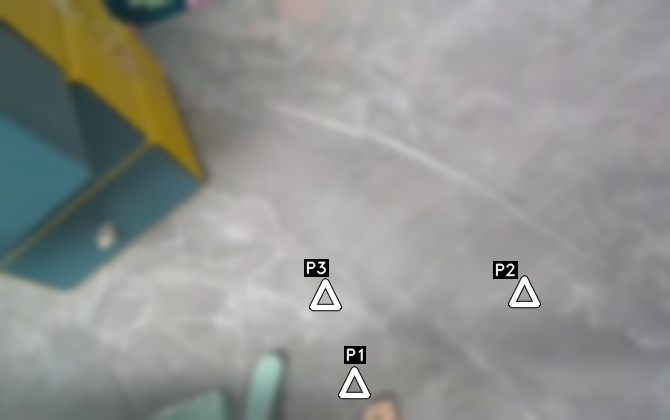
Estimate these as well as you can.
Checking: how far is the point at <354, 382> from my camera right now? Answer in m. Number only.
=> 0.295
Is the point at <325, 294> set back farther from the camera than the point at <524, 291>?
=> Yes
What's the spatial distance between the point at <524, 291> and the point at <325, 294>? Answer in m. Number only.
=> 0.141
